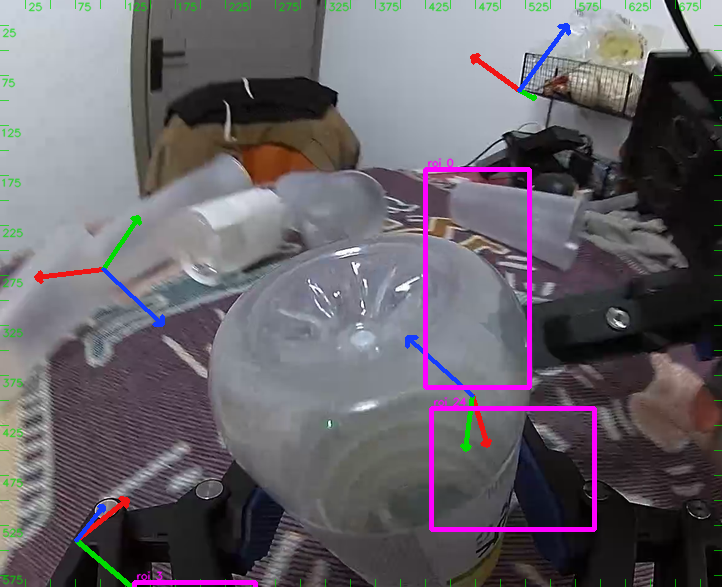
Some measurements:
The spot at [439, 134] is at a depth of 112.2 centimetres.
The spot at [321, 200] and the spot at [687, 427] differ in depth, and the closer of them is the spot at [687, 427].
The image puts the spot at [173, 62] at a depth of 120.0 centimetres.
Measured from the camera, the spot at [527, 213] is 35.9 centimetres away.
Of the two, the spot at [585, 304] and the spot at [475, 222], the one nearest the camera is the spot at [585, 304].
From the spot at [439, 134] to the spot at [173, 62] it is 112.9 centimetres.
